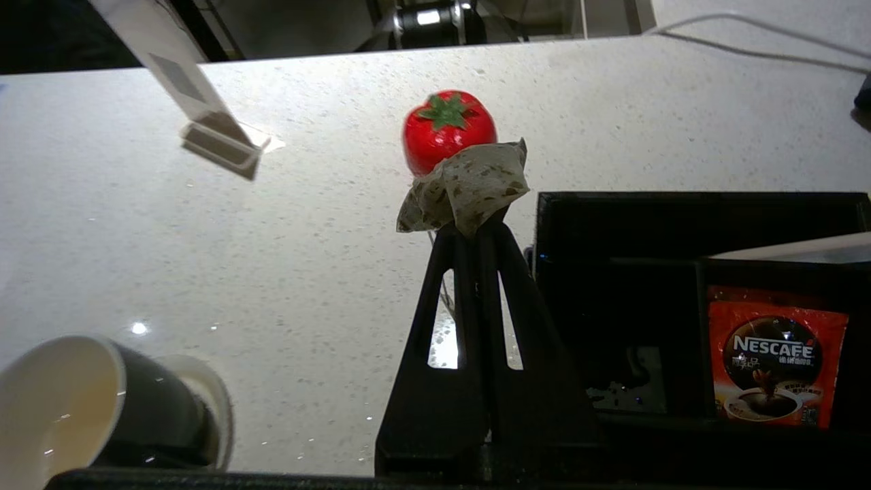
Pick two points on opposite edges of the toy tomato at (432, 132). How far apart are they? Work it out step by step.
Real size ≈ 6.7 cm
Edges: (403, 146), (485, 109)
Size in pixels = √((485 − 403)² + (146 − 109)²) = 90 px
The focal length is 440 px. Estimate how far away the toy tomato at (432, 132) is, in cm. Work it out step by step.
Distance = focal length × real size ÷ size in pixels = 440 × 6.7 ÷ 90 = 32.8 cm
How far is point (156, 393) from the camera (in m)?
0.243
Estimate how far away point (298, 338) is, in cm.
32.4
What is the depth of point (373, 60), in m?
0.462
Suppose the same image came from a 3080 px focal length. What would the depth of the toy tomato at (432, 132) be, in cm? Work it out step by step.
Distance = focal length × real size ÷ size in pixels = 3080 × 6.7 ÷ 90 = 229.3 cm
